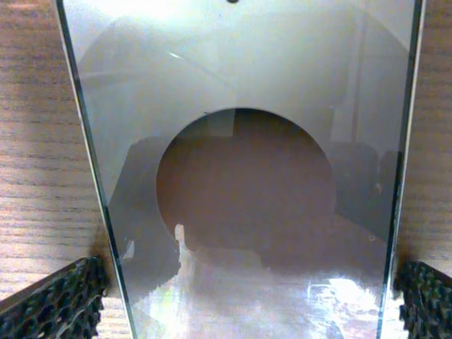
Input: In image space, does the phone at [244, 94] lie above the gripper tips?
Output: yes
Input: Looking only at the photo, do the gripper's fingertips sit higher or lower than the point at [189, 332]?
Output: higher
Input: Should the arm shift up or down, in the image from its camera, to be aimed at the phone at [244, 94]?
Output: up
